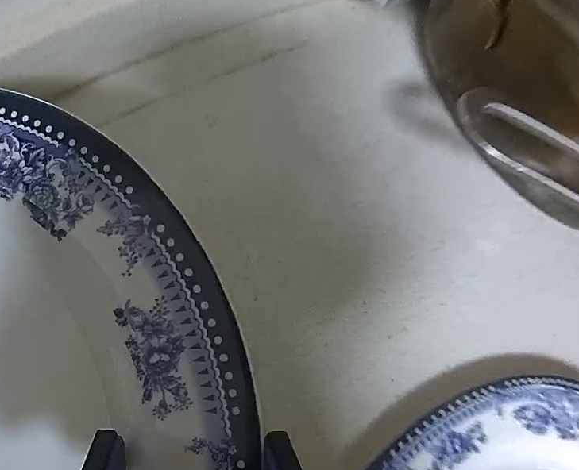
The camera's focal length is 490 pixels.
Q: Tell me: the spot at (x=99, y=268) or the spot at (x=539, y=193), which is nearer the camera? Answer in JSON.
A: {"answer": "spot at (x=99, y=268)"}
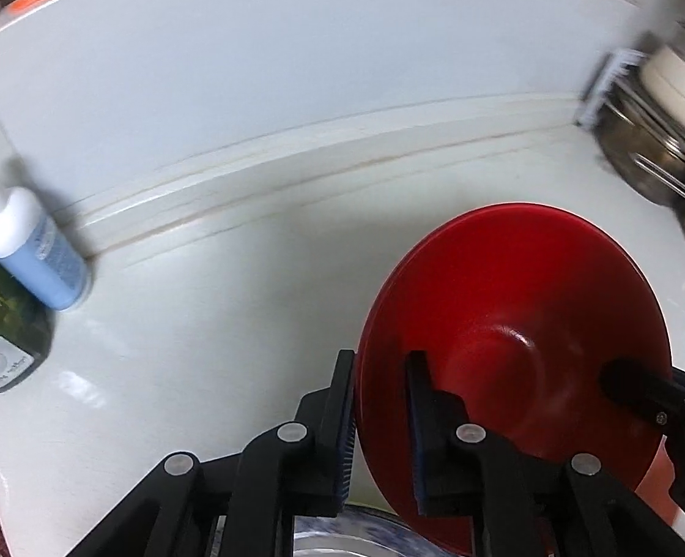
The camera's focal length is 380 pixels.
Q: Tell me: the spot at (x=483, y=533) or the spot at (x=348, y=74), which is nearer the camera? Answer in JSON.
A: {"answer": "spot at (x=483, y=533)"}
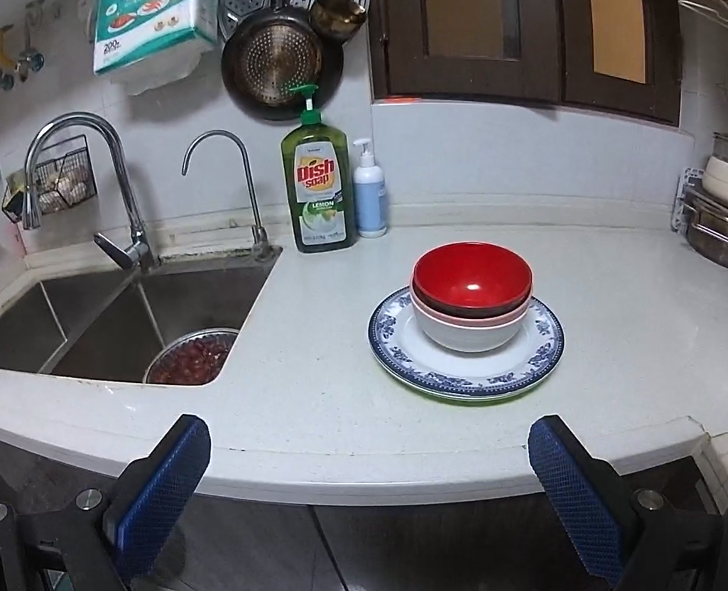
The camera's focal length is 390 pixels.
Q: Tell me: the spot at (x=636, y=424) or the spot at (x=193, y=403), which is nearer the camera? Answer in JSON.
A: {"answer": "spot at (x=636, y=424)"}
